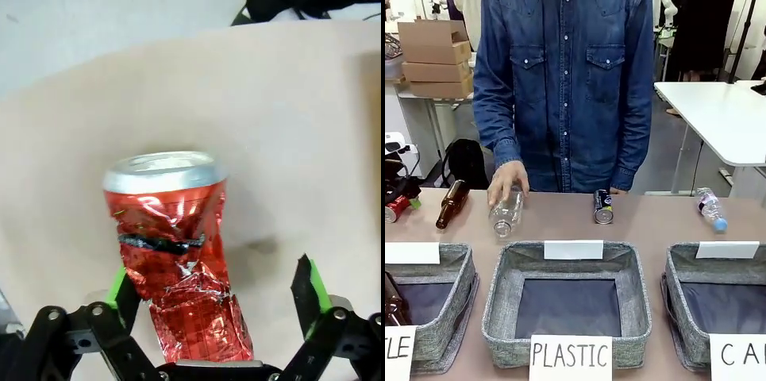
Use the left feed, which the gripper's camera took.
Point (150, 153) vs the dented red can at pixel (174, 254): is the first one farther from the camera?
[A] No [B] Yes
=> B
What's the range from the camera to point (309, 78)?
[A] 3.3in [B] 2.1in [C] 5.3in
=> C
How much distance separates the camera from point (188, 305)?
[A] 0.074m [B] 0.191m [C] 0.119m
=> C
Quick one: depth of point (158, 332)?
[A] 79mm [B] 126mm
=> B
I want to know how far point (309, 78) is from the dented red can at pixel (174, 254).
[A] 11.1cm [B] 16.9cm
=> A
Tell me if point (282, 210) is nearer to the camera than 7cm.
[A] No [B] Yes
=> A
